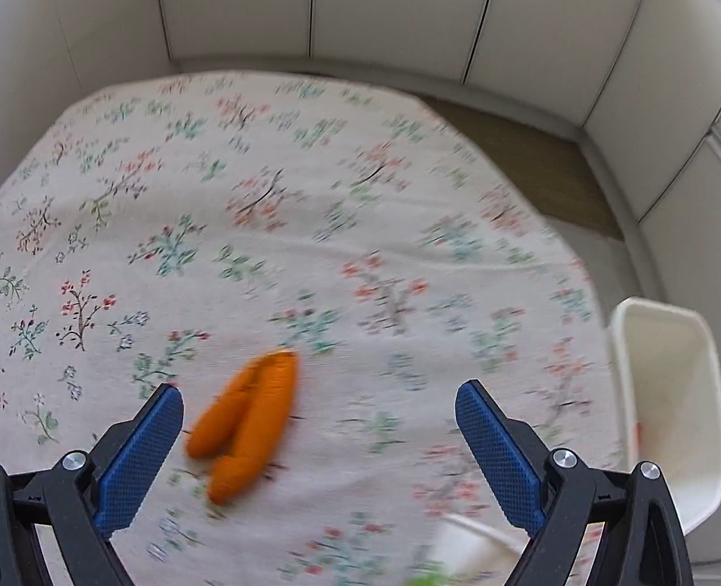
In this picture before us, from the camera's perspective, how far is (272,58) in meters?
0.75

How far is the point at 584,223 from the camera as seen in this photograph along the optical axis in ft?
2.28

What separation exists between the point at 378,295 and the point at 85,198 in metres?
0.24

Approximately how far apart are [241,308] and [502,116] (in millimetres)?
968

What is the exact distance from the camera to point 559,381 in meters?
0.20

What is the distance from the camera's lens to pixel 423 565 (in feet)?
0.45

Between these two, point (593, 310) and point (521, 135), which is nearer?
point (593, 310)

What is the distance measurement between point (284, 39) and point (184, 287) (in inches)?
31.58

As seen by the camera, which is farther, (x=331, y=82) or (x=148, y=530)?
(x=331, y=82)

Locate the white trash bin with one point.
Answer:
(666, 410)

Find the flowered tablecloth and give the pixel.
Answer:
(270, 189)

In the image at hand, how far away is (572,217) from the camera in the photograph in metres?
0.69

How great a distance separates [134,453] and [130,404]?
0.377 ft

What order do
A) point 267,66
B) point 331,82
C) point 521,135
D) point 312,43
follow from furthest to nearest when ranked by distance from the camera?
point 521,135 → point 267,66 → point 312,43 → point 331,82

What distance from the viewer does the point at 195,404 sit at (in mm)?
163

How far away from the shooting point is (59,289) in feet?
0.58

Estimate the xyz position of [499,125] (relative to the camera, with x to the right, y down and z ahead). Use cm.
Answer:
(39.5, -45.4, 83.2)

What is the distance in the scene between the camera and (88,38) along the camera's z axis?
0.38 metres

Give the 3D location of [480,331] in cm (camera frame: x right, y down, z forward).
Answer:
(7.6, 2.4, 21.1)
